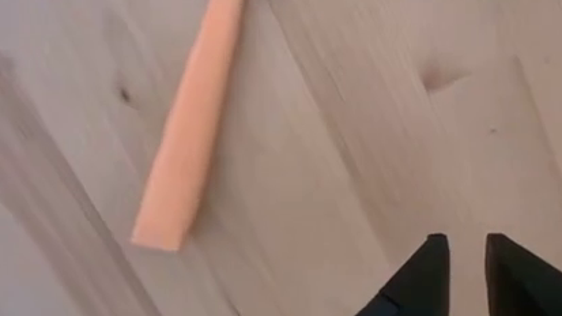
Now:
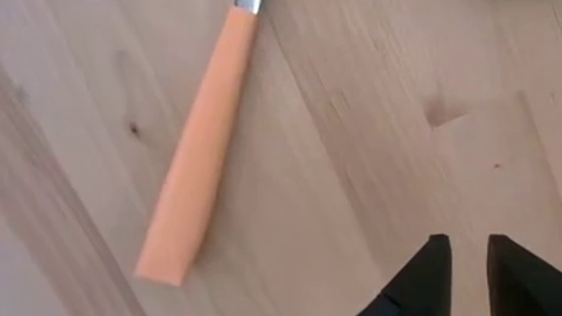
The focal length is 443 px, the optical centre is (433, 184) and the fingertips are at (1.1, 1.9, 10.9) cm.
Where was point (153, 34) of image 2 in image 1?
out of view
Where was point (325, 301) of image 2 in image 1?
[327, 275]
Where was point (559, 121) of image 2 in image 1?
[554, 86]
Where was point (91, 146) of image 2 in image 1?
[81, 113]
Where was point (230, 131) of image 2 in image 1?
[224, 97]
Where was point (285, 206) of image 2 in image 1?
[282, 175]
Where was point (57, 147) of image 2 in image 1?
[46, 115]
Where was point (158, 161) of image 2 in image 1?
[150, 128]
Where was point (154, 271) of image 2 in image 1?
[150, 238]
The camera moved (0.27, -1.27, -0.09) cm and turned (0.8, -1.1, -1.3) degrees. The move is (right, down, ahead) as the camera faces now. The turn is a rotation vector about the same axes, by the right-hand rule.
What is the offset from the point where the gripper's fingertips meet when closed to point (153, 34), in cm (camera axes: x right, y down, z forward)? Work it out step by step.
Match in image 1: out of view, so can't triangulate
Depth by eye ≈ 16.8 cm
Right of the camera ≈ -10.8 cm
Down from the camera ≈ -5.7 cm
From the fingertips = (right, down, depth) - fingertips = (-10.8, -5.7, 16.8) - (1.1, 1.9, 10.9) = (-11.9, -7.6, 5.9) cm
Between the fingers? no
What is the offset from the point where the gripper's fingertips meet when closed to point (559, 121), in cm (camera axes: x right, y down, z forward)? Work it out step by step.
Match in image 1: (554, 86)
Lens distortion: small
Corrected for the turn = (554, 86) rotated by (-0.8, 1.1, 1.3) degrees = (565, 95)
Shift in y = 95 - 121 = -26 px
Pixels from centre = 95 - 184 = -89 px
Depth = (focal length * move down - pixels from centre * move ahead) / shift = (443 * (-1.27) - (-89) * (-0.09)) / (-26) = (-562.61 - 8.01) / (-26) = -570.62 / (-26) = 21.9 cm
Right of the camera = (x - centre x) * depth / focal length = (559 - 433) * 21.9 / 443 = 6.2 cm
Down from the camera = (y - centre y) * depth / focal length = (121 - 184) * 21.9 / 443 = -3.1 cm
From the fingertips = (right, down, depth) - fingertips = (6.2, -3.1, 21.9) - (1.1, 1.9, 10.9) = (5.1, -5.0, 11.0) cm
Between the fingers? no
